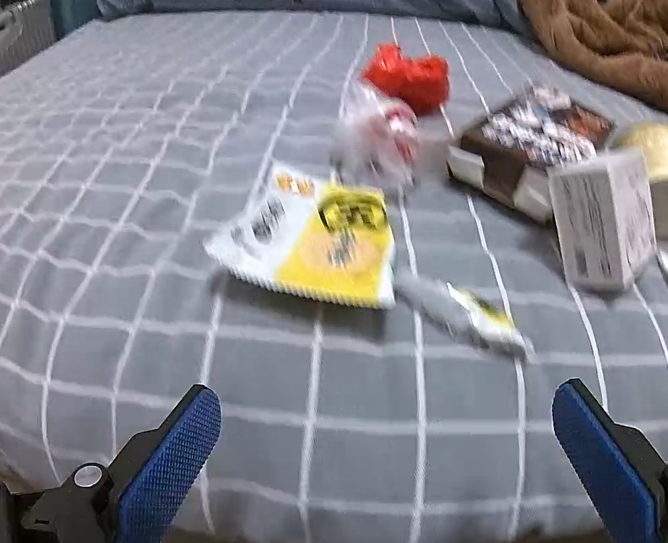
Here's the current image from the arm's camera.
(1) Q: distance between the grey checked bed seen at x=119, y=252 and point x=220, y=269? Tell me briefly.
Solution: My estimate is 2.9 inches.
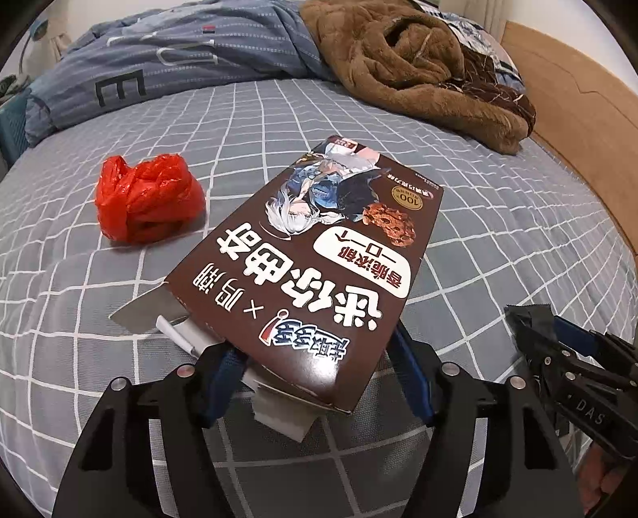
(2) Q: distance between the brown fleece blanket seen at x=419, y=66 and the brown cookie box seen at x=319, y=255? Tell me briefly.
Solution: My estimate is 23.3 inches.
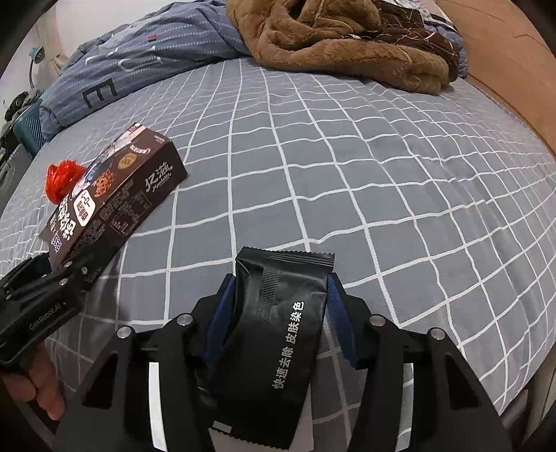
(3) Q: distance between point x=210, y=197 and the black sachet seen at x=275, y=334? Tell me briefly.
Solution: My estimate is 4.7 inches.
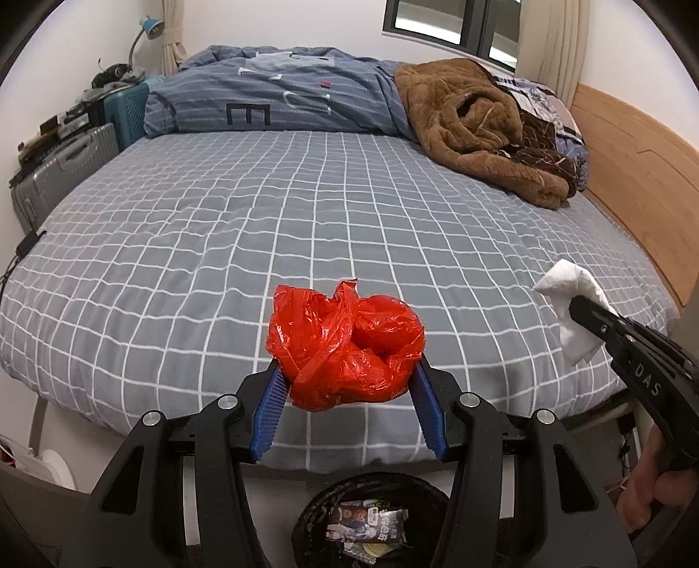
(4) Q: distance between the bed seen at x=306, y=210 and the folded blue duvet seen at x=280, y=96? Tell me briefly.
Solution: My estimate is 23.0 inches.
